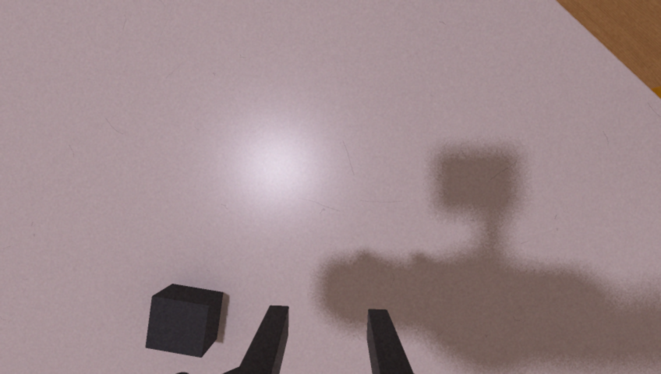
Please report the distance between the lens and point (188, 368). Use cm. Around 29.2 centimetres.
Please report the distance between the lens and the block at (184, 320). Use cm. Around 26.0 centimetres.
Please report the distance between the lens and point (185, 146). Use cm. Around 28.6 centimetres.
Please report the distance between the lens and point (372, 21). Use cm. Around 27.5 centimetres.
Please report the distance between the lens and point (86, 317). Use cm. Around 29.5 centimetres.
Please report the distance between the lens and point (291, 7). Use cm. Around 27.8 centimetres.
